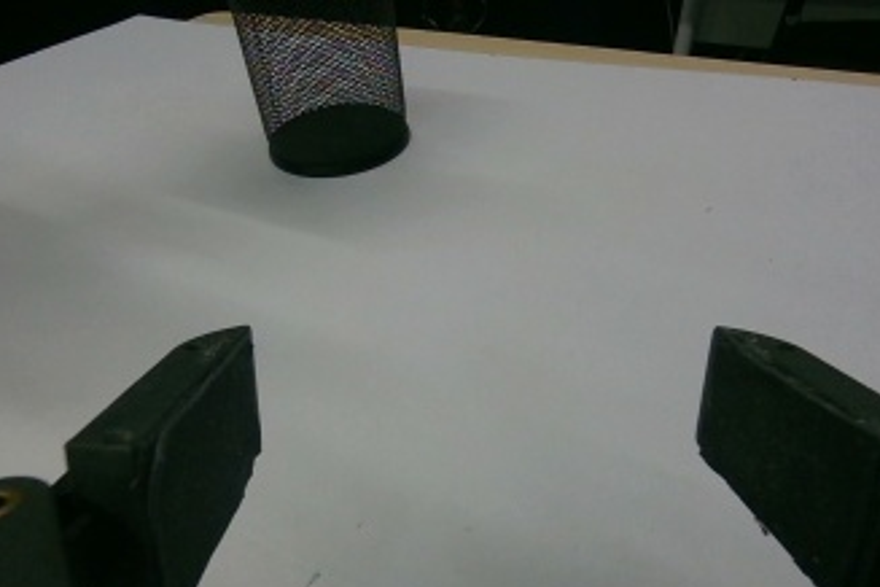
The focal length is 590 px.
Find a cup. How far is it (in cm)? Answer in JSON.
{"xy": [318, 44], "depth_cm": 27.2}
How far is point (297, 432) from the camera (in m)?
0.194
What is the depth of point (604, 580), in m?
0.151
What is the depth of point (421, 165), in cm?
31.9
